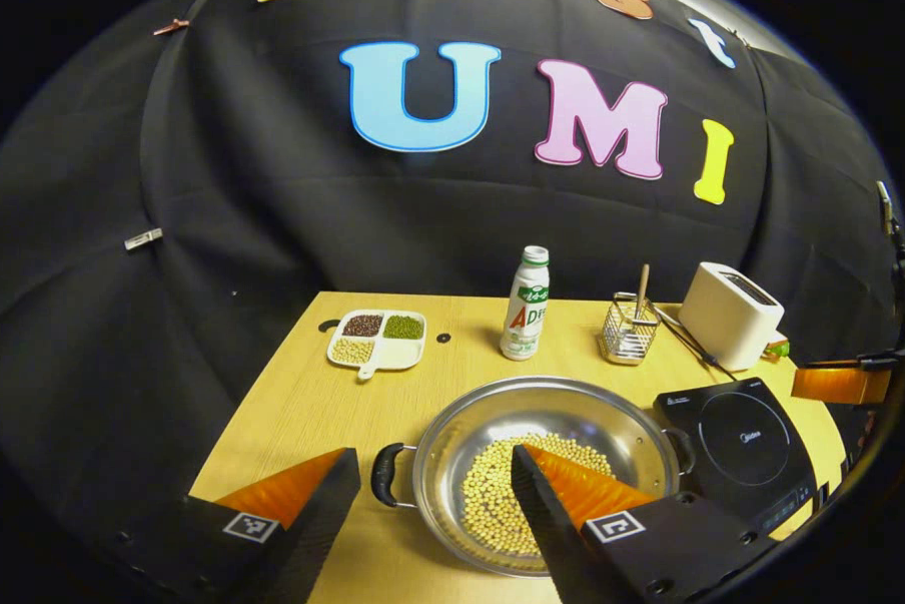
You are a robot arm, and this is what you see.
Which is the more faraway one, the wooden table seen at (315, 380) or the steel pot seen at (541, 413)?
The wooden table.
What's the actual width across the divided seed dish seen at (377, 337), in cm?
16.1 cm.
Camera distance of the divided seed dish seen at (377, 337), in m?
0.529 m.
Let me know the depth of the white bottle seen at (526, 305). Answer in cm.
45.6 cm.
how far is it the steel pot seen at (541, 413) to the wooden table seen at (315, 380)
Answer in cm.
32.8 cm.
